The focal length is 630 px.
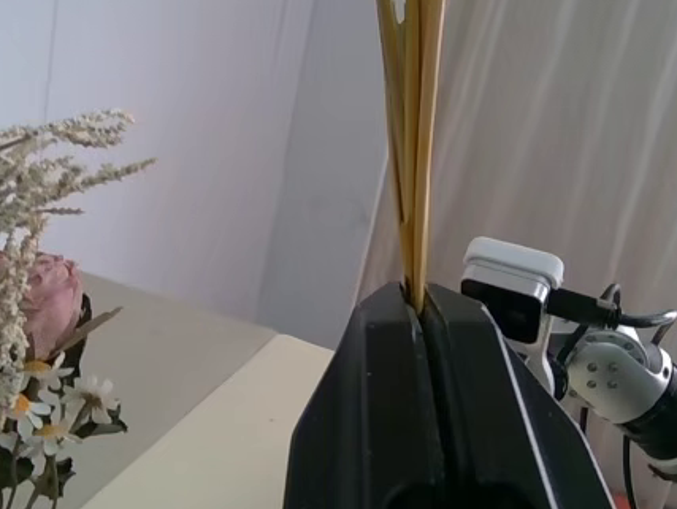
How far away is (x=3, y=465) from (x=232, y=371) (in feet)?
1.75

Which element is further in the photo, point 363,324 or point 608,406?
point 608,406

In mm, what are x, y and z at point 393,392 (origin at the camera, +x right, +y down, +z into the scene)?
(6, 15, 67)

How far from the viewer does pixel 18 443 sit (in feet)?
0.65

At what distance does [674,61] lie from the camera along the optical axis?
4.587 feet

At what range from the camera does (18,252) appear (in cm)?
18.0

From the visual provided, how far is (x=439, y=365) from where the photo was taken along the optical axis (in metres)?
0.07

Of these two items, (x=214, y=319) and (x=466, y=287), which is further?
(x=214, y=319)

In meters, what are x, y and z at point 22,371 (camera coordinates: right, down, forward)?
(-0.098, 0.037, 0.193)

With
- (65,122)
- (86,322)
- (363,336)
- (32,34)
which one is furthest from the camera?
(32,34)

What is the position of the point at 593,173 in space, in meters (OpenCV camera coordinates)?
(0.626, -0.198, 1.508)

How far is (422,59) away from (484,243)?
25.1cm

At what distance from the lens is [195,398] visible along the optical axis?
25.61 inches

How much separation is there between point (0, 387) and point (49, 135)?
0.247 ft

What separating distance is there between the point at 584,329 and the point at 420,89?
0.32 metres

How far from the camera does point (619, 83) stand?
57.01 inches

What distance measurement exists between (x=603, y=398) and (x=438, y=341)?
34.5 centimetres

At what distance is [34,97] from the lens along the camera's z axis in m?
0.86

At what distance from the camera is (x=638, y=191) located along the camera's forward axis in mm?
1478

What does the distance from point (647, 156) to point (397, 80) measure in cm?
157.2

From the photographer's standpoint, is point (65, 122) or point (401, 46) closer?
point (401, 46)

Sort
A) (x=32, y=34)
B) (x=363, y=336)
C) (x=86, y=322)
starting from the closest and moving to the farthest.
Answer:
1. (x=363, y=336)
2. (x=86, y=322)
3. (x=32, y=34)

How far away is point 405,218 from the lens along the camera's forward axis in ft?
0.29
